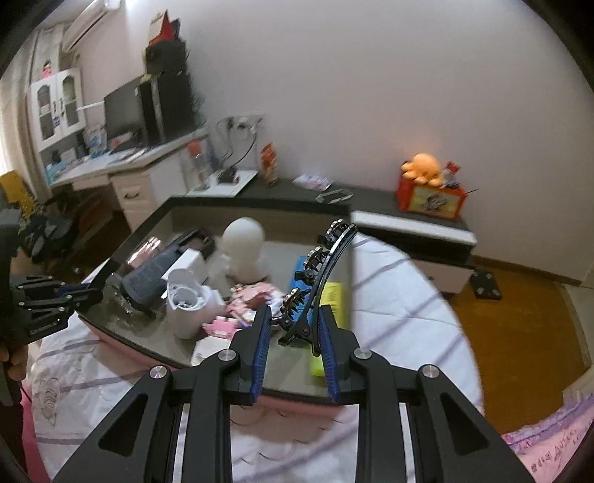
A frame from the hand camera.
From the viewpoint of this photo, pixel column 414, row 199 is 940 mm away.
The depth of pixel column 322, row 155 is 1133 mm.
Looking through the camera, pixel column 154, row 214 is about 292 mm away.
